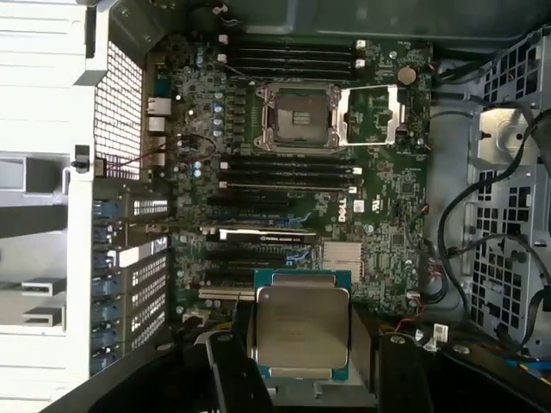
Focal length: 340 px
What distance is point (64,277) from the camera at (inches)? Use a full sentence. The depth of point (64,277) is 15.9 in.
Point (388,110) — depth (inches)? Use a full sentence. The distance from the camera to point (388,110) comes out to 14.8 in.
What depth does the camera see point (472,259) at (inches)? Use a full sentence. The range from the camera to point (472,259) is 15.5 in.
What is the distance between the camera and point (171,73) (inches)? Use a full sentence. Looking through the camera, point (171,73) is about 14.8 in away.
For this image, is point (429,229) less than 7 in away from the camera? no
Check whether the distance from the camera to point (391,253) is below 7 in. no
How far is point (2,184) from me, looking through this camera (inches)? Use a full sentence. Along the camera's viewing axis, point (2,184) is 15.7 in out.
How long would a straight line from point (429,229) to point (64,277) be (inches)? Use a full sentence. The estimated distance from point (64,277) to point (429,229) is 17.2 in.
